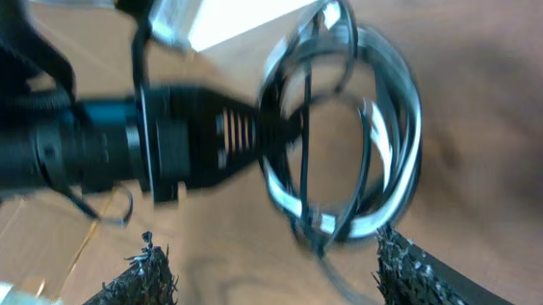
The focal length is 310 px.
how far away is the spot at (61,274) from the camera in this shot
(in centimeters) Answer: 78.4 cm
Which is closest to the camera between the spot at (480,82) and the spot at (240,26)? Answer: The spot at (480,82)
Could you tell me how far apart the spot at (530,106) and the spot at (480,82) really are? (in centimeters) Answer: 5.3 cm
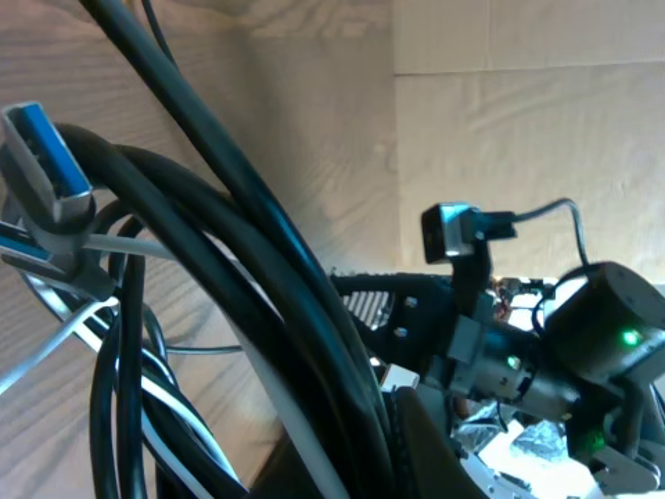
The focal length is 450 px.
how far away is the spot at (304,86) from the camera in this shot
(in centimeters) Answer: 47.0 cm
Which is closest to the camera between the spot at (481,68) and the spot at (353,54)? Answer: The spot at (353,54)
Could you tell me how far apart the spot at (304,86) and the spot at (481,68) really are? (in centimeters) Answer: 45.4 cm
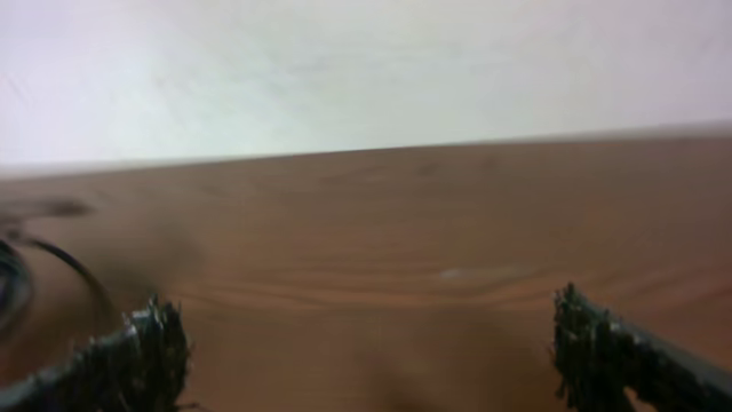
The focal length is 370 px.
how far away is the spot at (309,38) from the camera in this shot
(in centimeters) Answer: 53.8 cm
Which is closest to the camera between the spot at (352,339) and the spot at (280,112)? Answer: The spot at (352,339)
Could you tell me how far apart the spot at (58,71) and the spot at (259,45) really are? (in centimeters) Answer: 35.0 cm
